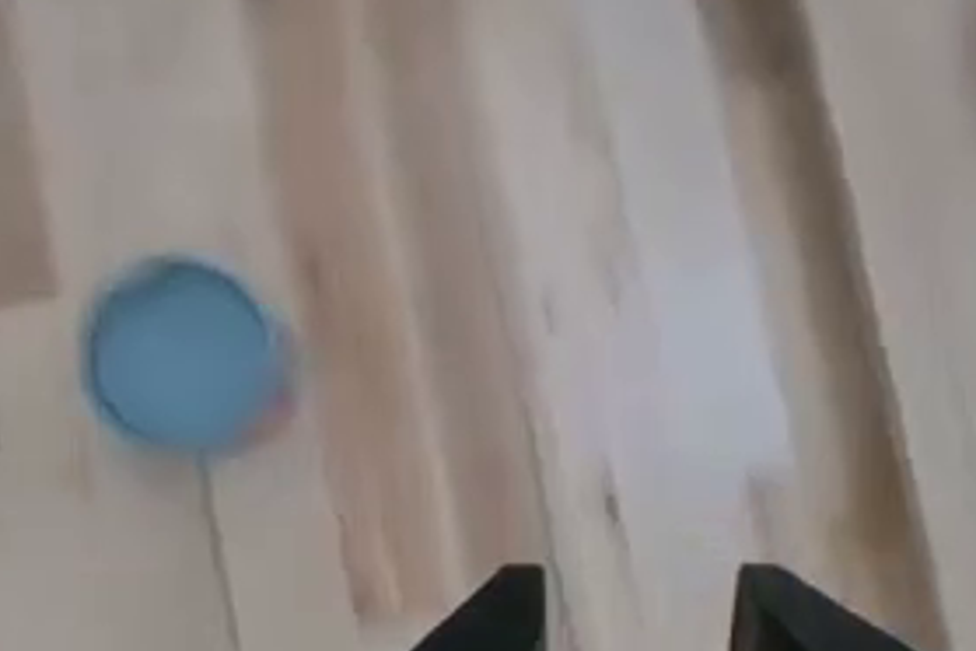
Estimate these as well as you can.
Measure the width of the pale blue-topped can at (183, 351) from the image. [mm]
~69 millimetres.
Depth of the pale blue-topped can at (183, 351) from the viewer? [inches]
~15.0 inches.
